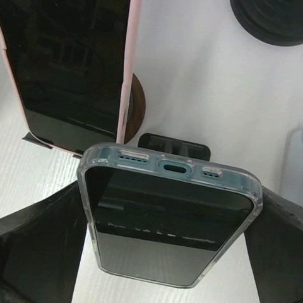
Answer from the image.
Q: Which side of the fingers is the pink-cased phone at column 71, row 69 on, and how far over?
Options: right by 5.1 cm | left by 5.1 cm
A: left by 5.1 cm
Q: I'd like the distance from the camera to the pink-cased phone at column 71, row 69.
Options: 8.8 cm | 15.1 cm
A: 15.1 cm
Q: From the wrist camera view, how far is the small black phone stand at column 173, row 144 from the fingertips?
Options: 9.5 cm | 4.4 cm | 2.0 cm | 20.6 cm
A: 9.5 cm
